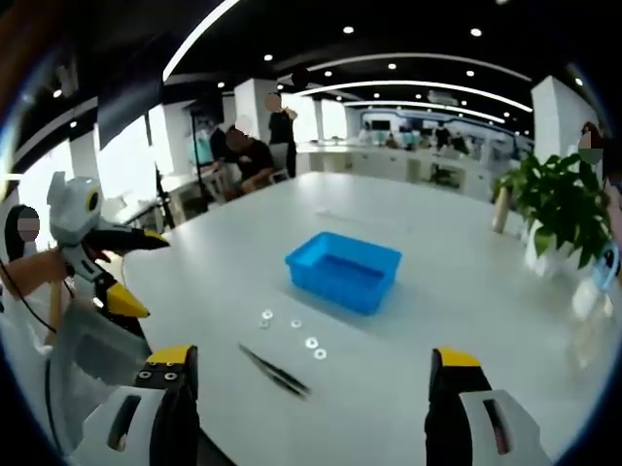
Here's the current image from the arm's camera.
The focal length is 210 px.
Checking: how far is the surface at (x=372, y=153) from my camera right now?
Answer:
The camera is 91.0 inches from the surface at (x=372, y=153).
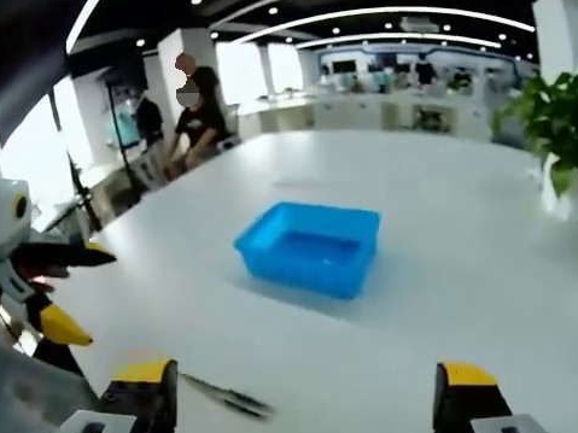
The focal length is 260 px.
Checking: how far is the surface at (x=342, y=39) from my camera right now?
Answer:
The camera is 177.2 inches from the surface at (x=342, y=39).
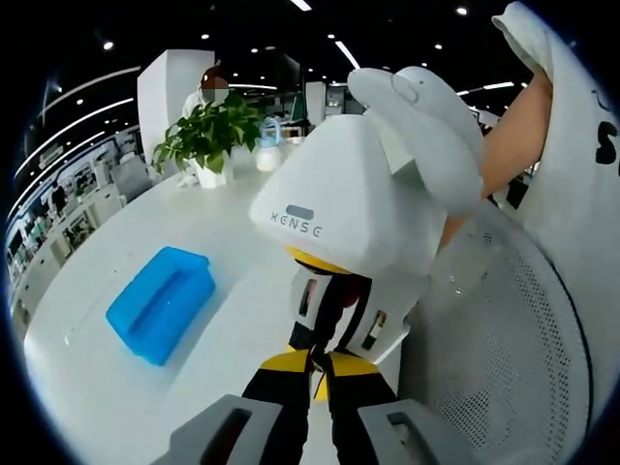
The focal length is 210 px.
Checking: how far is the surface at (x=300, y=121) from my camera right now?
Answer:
The camera is 67.2 inches from the surface at (x=300, y=121).
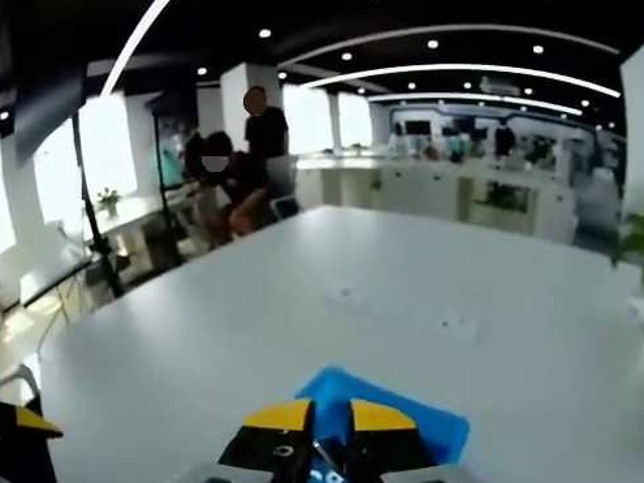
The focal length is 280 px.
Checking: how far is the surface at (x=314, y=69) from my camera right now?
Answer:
The camera is 153.1 inches from the surface at (x=314, y=69).
